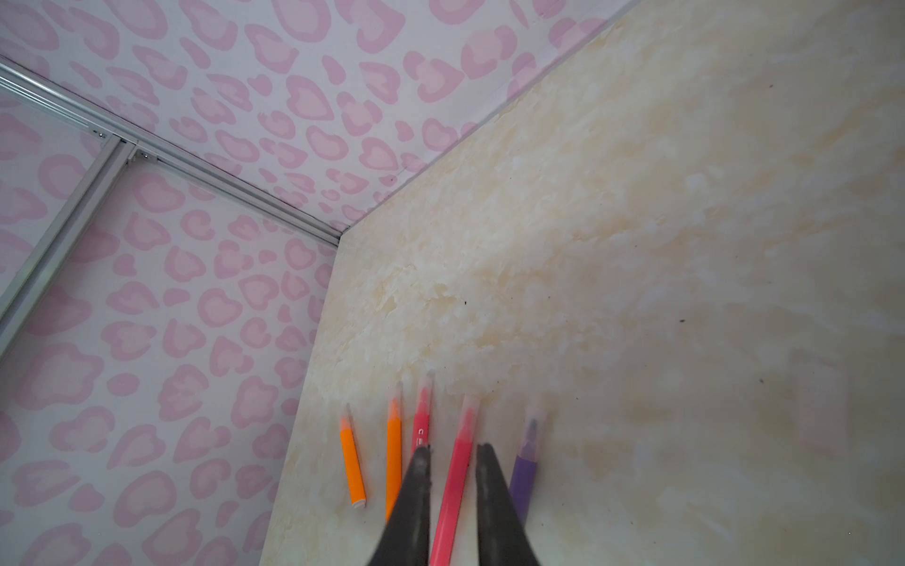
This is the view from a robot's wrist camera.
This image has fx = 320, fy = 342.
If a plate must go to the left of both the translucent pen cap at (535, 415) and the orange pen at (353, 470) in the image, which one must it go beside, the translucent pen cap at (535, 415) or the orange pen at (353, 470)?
the orange pen

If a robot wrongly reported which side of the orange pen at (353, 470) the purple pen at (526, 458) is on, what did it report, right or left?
left

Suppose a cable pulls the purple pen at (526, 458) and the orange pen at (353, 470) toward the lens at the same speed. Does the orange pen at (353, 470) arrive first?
no

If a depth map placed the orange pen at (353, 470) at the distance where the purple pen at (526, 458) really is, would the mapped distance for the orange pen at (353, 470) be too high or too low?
too low

